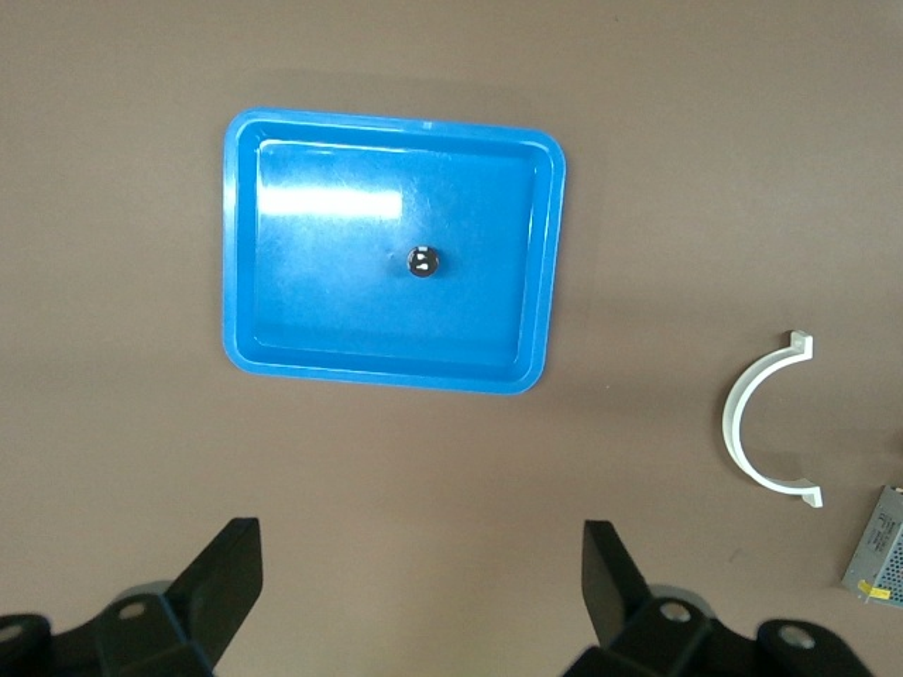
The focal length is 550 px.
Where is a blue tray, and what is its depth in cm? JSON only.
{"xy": [390, 246], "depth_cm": 57.0}
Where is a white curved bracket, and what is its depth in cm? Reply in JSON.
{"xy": [782, 358], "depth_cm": 57.4}
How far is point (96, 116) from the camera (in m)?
0.547
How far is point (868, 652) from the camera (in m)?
0.660
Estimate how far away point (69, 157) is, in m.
0.554
